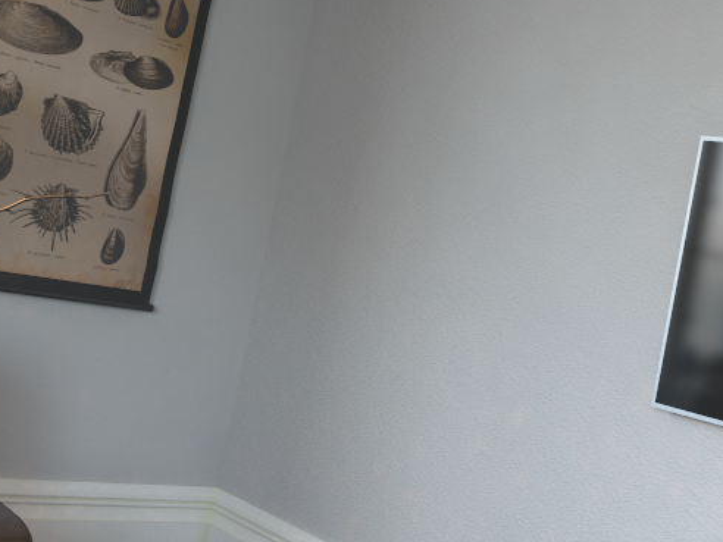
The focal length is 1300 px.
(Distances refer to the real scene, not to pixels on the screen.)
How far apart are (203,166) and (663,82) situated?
4.93 feet

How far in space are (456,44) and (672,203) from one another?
89 cm

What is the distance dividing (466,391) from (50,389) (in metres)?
1.21

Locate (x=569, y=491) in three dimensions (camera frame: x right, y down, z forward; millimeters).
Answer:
(484, 510, 3099)

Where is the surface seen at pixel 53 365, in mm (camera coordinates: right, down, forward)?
(-879, 267, 3731)

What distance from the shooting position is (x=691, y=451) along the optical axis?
9.39 feet

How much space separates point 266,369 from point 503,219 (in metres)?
1.04

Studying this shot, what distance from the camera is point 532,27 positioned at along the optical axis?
338 centimetres

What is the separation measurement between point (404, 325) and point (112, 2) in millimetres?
1226

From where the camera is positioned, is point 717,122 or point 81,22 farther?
point 81,22

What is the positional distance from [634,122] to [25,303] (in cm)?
174

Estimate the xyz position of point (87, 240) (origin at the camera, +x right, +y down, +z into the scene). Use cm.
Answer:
(-78, -9, 370)

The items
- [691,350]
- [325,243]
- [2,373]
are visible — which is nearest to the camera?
[691,350]

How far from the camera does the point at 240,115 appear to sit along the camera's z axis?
4.01 m

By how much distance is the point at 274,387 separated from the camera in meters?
4.01

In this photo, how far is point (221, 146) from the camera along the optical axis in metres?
3.98

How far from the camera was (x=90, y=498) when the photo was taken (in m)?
3.85

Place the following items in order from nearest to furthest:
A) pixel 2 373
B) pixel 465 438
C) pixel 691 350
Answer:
pixel 691 350, pixel 465 438, pixel 2 373

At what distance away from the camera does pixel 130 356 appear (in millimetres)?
3885

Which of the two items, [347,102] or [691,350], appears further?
[347,102]

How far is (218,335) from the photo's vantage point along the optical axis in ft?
13.4

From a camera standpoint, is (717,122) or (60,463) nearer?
(717,122)

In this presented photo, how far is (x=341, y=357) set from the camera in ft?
12.4
